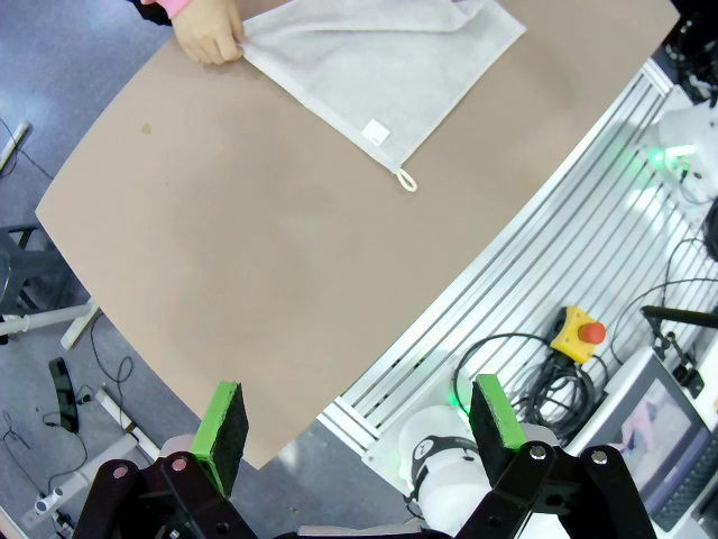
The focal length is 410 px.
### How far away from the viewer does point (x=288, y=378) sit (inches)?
22.3

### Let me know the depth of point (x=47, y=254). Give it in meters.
1.246

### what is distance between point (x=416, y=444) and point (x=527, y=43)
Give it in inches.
26.4

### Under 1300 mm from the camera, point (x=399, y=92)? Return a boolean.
True

